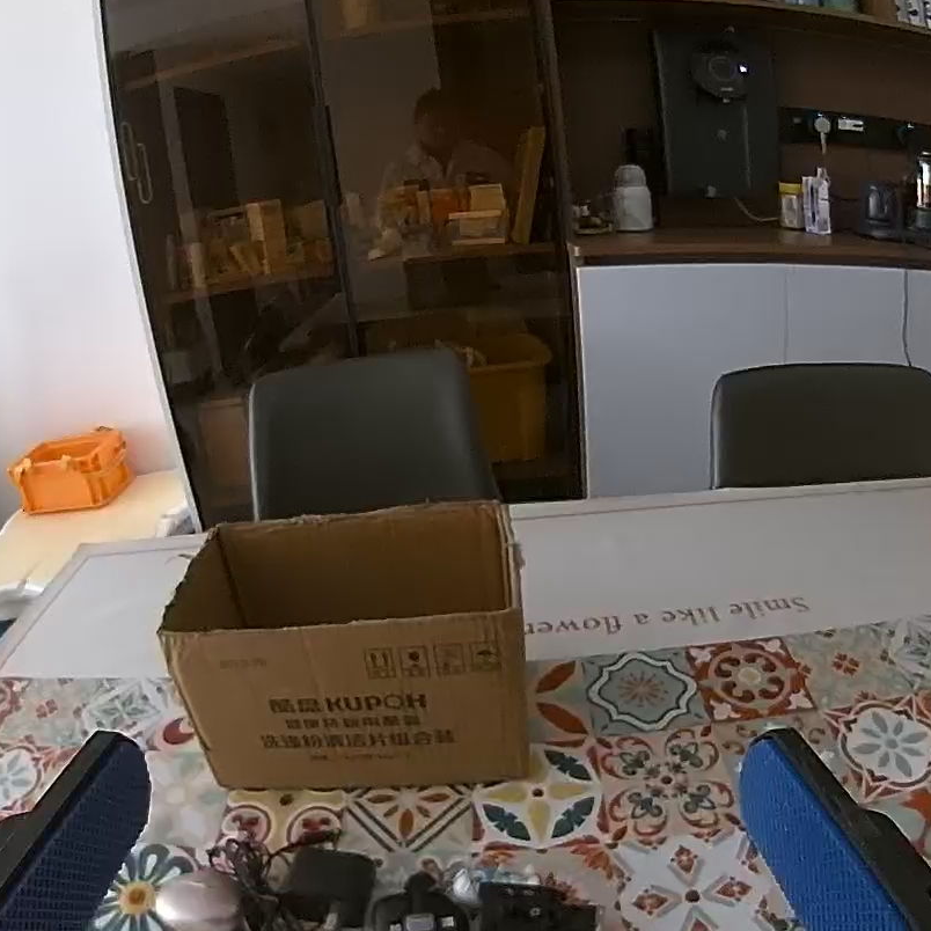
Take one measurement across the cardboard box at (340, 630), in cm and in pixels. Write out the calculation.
Real span ≈ 20.3 cm
Edges: (331, 515), (353, 788)
Span in the image = √((353 - 331)² + (788 - 515)²) = 274 px
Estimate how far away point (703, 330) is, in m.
1.16
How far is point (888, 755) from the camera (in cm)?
43.7
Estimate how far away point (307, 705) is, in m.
0.44
